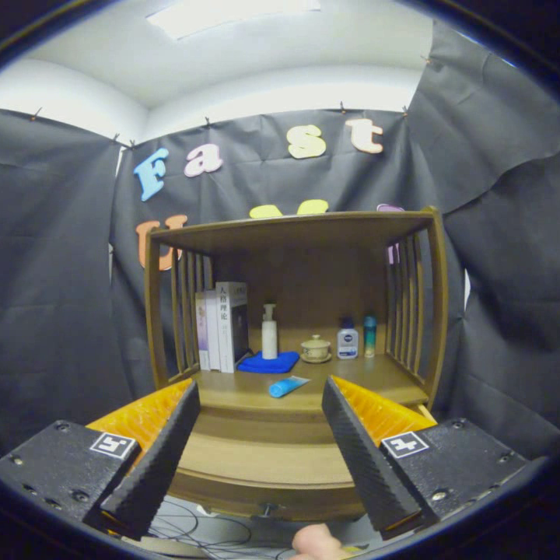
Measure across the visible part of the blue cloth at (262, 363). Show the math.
Physical span ≈ 15.9 cm
Endpoints: (238, 366), (297, 361)
Span in the image = √((297 − 238)² + (366 − 361)²) = 59 px
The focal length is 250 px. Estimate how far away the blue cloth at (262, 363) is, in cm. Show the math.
Depth = focal length × physical span ÷ span in the image = 250 × 15.9 ÷ 59 = 67.4 cm
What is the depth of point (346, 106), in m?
1.133
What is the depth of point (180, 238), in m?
0.498
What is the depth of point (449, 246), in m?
0.868
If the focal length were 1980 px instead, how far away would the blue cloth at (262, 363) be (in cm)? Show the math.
Depth = focal length × physical span ÷ span in the image = 1980 × 15.9 ÷ 59 = 533.6 cm
